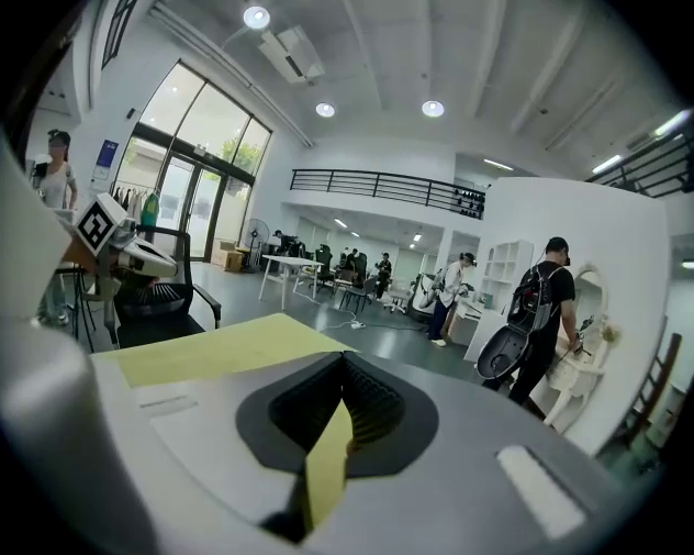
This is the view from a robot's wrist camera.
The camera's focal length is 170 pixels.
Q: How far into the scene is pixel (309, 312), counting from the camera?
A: 2.65 meters
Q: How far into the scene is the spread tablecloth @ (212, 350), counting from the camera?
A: 0.35 meters
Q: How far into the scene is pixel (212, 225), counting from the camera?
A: 3.46 meters
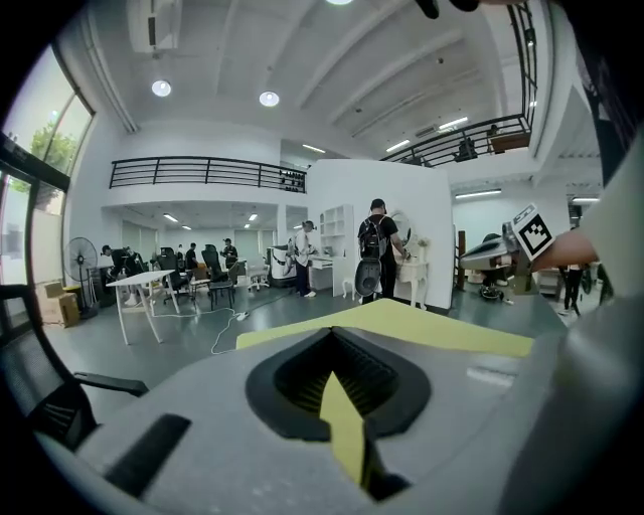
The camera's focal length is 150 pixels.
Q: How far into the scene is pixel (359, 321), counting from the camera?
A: 0.55 meters
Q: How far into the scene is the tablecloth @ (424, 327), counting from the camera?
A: 0.45 meters
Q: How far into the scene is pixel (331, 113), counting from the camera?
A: 4.56 meters
